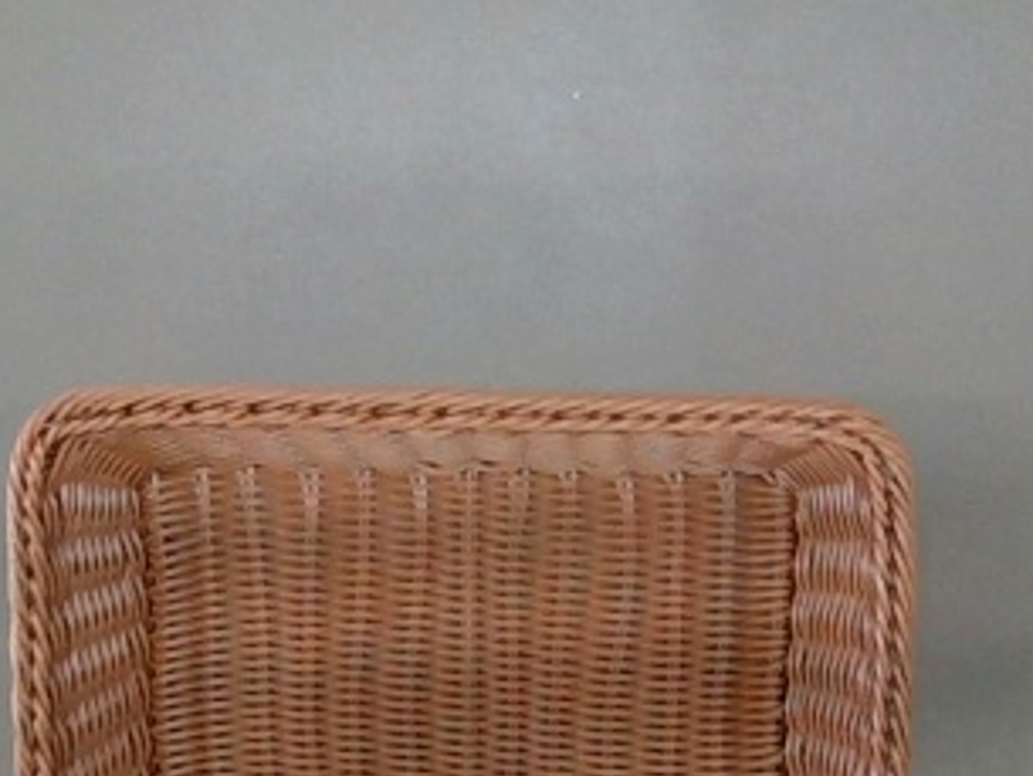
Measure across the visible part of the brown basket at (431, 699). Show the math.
Physical span ≈ 34.1 cm
Edge pixels: (20, 690), (907, 712)
Apparent span = √((907 − 20)² + (712 − 690)²) = 887 px
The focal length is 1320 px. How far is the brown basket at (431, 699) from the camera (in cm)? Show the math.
Depth = focal length × physical span ÷ apparent span = 1320 × 34.1 ÷ 887 = 50.7 cm
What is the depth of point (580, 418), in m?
0.495
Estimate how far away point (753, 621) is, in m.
0.554
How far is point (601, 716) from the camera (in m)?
0.557
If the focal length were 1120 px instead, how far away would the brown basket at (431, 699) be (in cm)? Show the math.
Depth = focal length × physical span ÷ apparent span = 1120 × 34.1 ÷ 887 = 43.1 cm
